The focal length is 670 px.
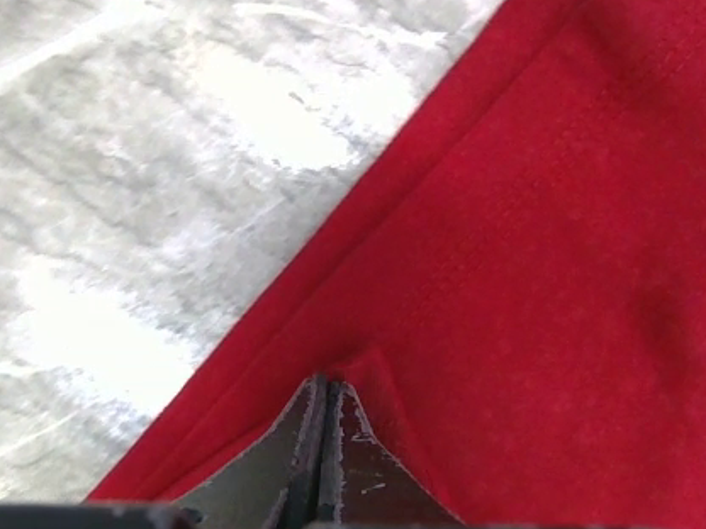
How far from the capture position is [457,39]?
6.09 inches

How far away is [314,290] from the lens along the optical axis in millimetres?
156

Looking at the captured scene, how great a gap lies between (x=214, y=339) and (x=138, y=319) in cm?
1.8

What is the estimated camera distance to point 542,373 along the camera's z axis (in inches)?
6.26

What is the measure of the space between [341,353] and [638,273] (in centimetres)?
7.4

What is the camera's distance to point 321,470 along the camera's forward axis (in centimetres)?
9.3

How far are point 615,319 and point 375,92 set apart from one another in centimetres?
7.8

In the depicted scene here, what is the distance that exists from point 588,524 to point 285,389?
84 mm

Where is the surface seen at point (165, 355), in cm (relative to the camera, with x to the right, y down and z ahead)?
(-4.4, 2.2, 15.6)

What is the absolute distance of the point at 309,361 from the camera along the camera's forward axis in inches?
6.17

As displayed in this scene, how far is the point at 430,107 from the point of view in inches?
6.10

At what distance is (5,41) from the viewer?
0.149 meters

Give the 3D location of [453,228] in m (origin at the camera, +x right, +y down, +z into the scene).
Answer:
(0.023, -0.008, 0.155)

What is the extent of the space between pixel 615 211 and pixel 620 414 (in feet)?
0.164

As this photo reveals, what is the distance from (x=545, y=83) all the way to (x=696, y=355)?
7.6cm

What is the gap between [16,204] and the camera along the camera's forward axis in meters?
0.152

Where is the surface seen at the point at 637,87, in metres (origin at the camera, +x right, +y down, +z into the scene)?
(0.066, -0.041, 0.156)

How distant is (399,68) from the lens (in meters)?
0.154
